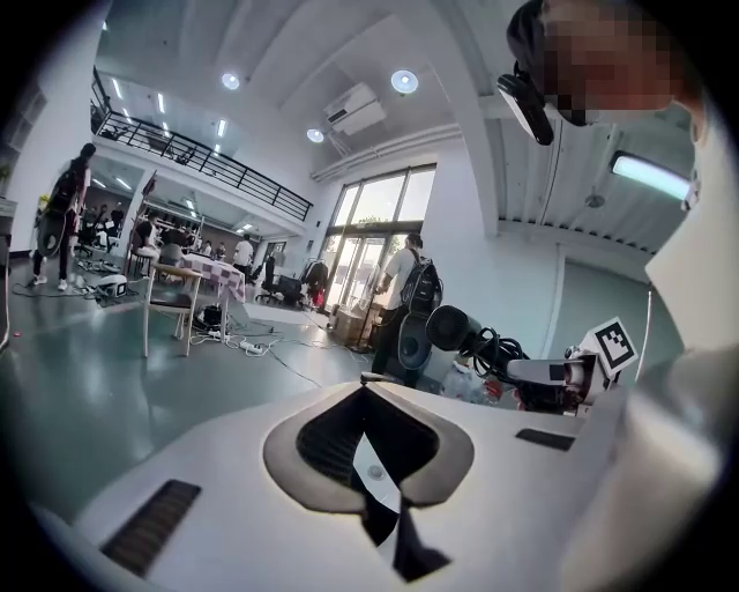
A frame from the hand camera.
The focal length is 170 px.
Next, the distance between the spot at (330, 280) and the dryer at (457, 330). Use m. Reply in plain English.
The dryer at (457, 330) lies at a distance from the spot at (330, 280) of about 4.86 meters.
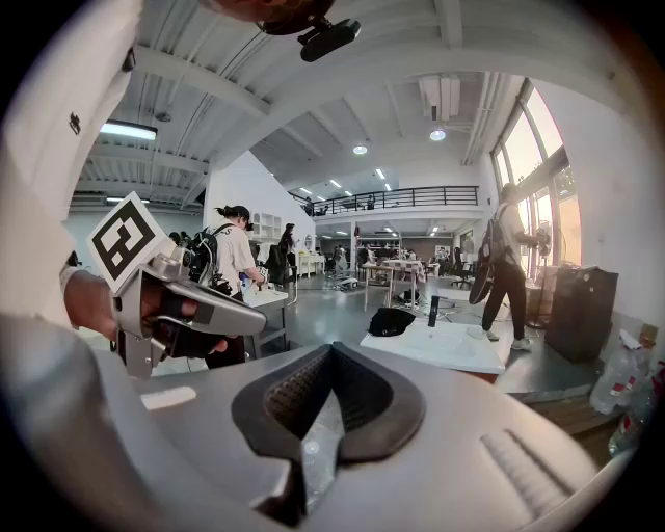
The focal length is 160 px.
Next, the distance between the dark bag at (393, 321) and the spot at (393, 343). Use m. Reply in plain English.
The spot at (393, 343) lies at a distance from the dark bag at (393, 321) of about 0.16 meters.
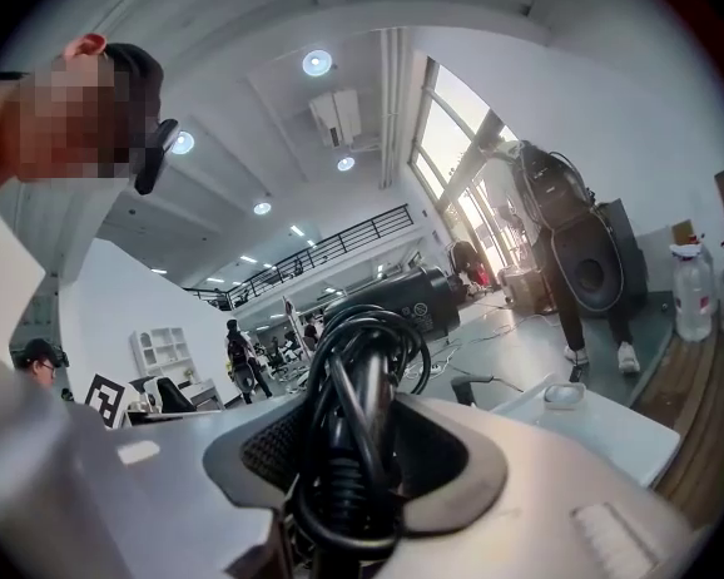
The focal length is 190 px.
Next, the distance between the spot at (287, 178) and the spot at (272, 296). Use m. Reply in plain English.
The spot at (272, 296) lies at a distance from the spot at (287, 178) of about 4.05 meters.
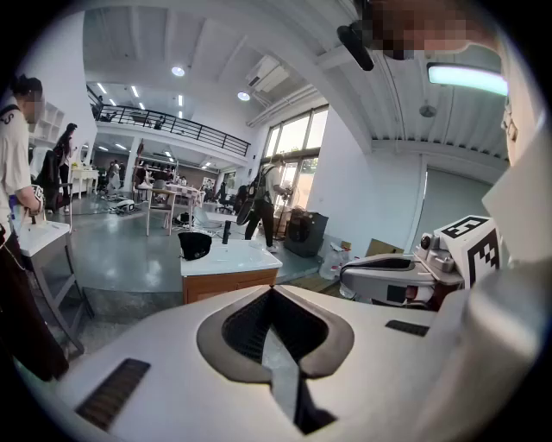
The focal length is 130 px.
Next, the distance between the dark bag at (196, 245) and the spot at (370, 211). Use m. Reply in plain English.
The spot at (370, 211) lies at a distance from the dark bag at (196, 245) of about 2.72 meters.
